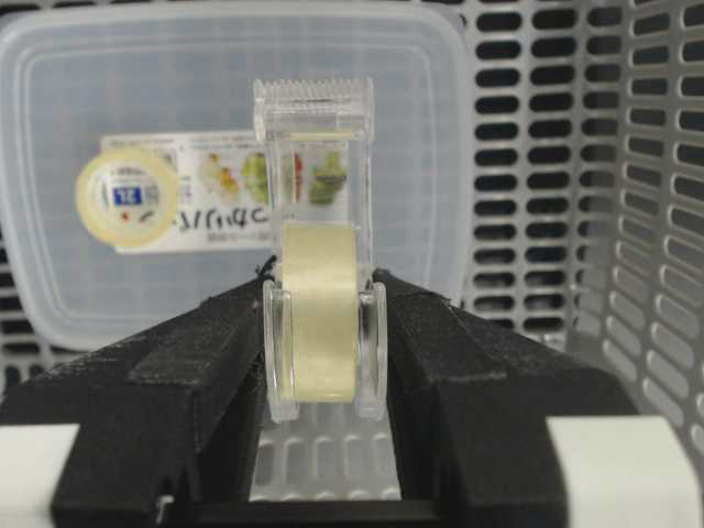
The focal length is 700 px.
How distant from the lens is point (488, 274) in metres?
0.415

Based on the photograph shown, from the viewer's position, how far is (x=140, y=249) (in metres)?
0.318

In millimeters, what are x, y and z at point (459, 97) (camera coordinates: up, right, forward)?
(71, 52, 305)

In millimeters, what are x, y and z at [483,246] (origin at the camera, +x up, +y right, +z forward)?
(7, 84, 405)

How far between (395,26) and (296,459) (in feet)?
0.709

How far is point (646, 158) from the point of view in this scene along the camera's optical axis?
355 mm

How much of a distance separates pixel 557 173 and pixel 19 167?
27.9cm

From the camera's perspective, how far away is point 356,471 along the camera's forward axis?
0.354 meters

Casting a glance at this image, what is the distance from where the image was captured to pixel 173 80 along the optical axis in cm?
30.0

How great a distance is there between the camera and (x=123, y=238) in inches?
12.06

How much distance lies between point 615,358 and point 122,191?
0.280m

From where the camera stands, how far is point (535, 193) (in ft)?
1.299

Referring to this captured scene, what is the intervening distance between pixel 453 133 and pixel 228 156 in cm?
10.0

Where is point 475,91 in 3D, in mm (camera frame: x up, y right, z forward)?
(91, 74, 380)

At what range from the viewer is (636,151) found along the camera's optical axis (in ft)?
1.196

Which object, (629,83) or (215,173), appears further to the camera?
(629,83)

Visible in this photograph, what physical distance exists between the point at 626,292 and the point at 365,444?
16.4cm

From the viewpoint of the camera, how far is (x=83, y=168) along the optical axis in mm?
307

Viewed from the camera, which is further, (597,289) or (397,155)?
(597,289)

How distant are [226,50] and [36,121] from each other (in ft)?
0.288

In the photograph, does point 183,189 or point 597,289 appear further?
point 597,289
